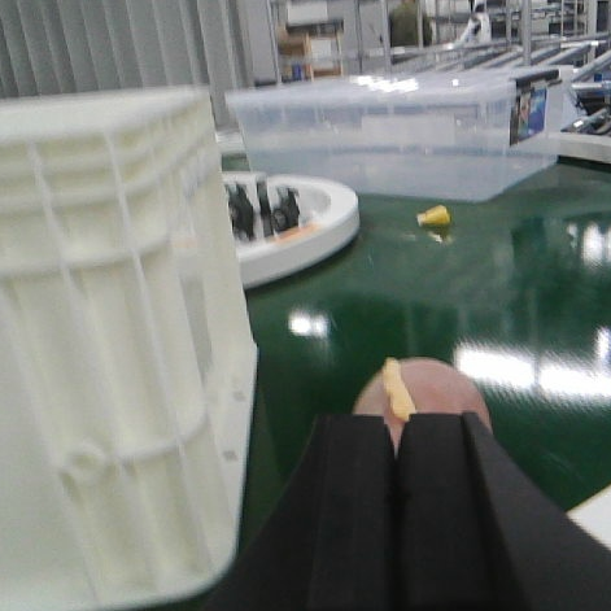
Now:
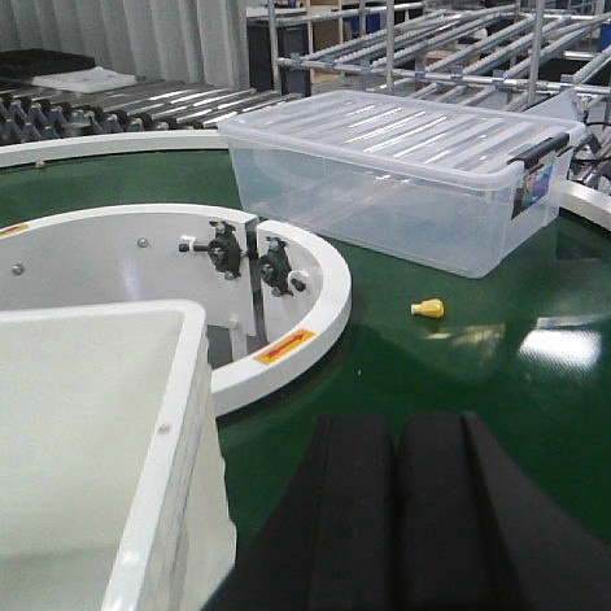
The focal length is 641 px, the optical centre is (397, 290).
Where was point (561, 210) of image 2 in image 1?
[559, 158]
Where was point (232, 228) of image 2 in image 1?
[245, 190]
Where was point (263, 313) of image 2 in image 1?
hidden
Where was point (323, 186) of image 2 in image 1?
[329, 142]
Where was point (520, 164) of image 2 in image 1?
[512, 83]
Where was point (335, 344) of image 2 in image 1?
[345, 246]
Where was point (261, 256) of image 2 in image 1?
[273, 209]
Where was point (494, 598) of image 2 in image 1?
on the gripper
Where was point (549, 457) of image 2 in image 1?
[558, 287]
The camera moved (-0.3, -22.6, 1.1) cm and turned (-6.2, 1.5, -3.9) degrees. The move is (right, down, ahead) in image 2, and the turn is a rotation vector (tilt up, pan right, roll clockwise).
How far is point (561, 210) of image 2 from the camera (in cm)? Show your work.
Same point in image 1: (559, 158)
Lens distortion: small
Without the rotation = (559, 158) rotated by (6.2, -1.5, 3.9) degrees = (557, 96)
Disparity in y = 96 - 210 = -114 px
Pixels from centre = 96 - 290 = -194 px
Depth = (focal length · move down - pixels from centre · move ahead) / disparity = (641 · (-22.6) - (-194) · 1.1) / (-114) = (-14486.6 - (-213.4)) / (-114) = -14273.2 / (-114) = 125.2 cm
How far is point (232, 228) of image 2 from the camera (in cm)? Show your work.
Same point in image 1: (245, 190)
Lens distortion: small
Without the rotation = (245, 190) rotated by (6.2, -1.5, 3.9) degrees = (233, 105)
Disparity in y = 105 - 228 = -123 px
Pixels from centre = 105 - 290 = -185 px
Depth = (focal length · move down - pixels from centre · move ahead) / disparity = (641 · (-22.6) - (-185) · 1.1) / (-123) = (-14486.6 - (-203.5)) / (-123) = -14283.1 / (-123) = 116.1 cm
